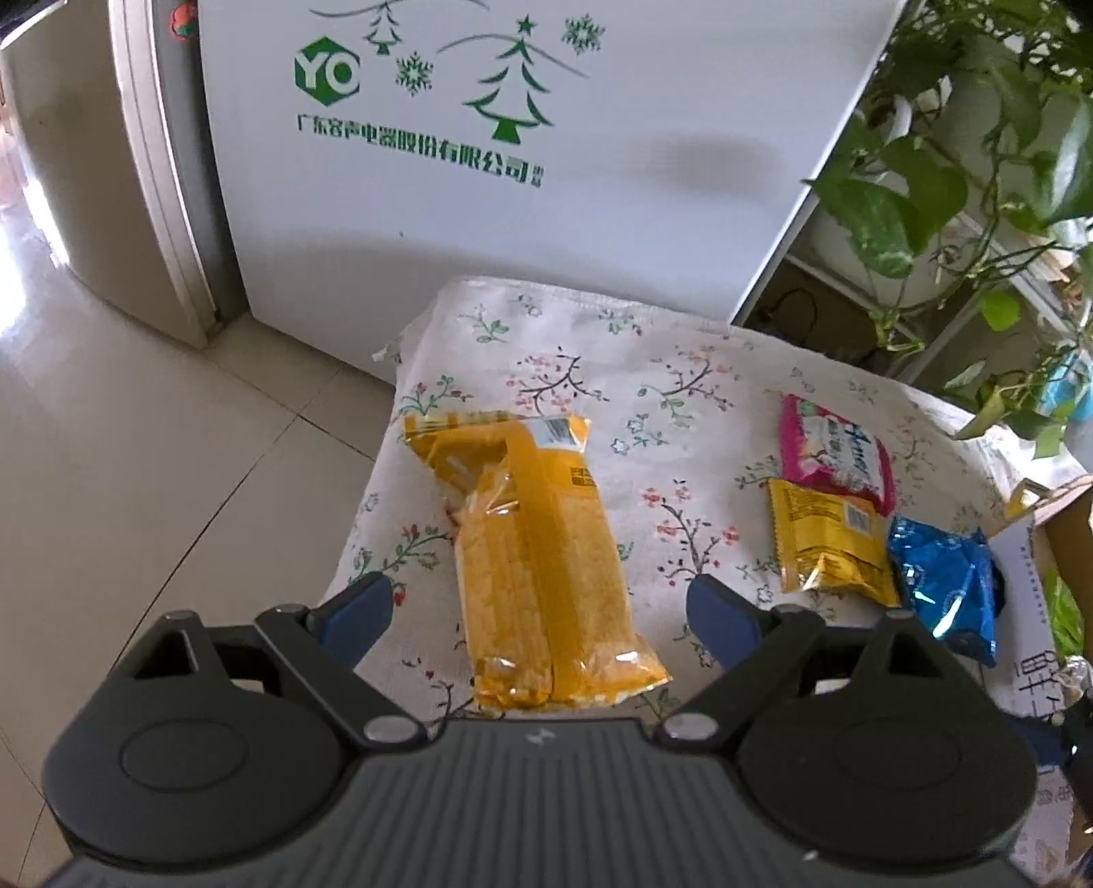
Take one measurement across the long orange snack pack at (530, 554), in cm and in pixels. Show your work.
Actual span ≈ 5.9 cm
Edges: (457, 575), (611, 533)
Span in pixels = sqrt((611 - 457)^2 + (575 - 533)^2) = 160 px
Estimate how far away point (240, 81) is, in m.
0.292
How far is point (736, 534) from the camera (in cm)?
24.1
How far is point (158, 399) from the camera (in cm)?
52.2
